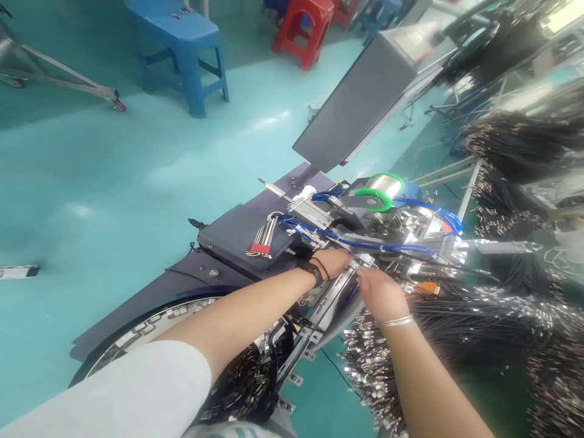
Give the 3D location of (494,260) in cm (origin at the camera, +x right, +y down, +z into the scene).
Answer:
(76.6, 20.6, 65.6)

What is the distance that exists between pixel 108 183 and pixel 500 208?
1.999m

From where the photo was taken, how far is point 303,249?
1.916 feet

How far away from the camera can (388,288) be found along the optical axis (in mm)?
296

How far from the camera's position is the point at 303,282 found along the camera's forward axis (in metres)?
0.332

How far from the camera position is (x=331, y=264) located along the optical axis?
0.378 metres

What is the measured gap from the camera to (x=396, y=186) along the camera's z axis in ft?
1.021

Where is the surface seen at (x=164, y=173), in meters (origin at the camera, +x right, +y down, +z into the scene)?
(-0.746, -0.362, 1.203)

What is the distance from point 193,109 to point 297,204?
4.447ft

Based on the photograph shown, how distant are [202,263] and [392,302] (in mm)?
533

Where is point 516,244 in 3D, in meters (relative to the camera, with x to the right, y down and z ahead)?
(0.286, 0.043, 0.219)

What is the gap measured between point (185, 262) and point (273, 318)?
44.0 centimetres

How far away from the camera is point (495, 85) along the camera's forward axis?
73.74 inches

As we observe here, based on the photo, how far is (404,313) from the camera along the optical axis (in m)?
0.291

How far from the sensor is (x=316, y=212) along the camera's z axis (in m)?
0.454

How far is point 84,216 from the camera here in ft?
3.792

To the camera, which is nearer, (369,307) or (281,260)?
(369,307)

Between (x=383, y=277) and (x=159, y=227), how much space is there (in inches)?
47.99

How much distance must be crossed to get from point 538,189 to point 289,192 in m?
1.668
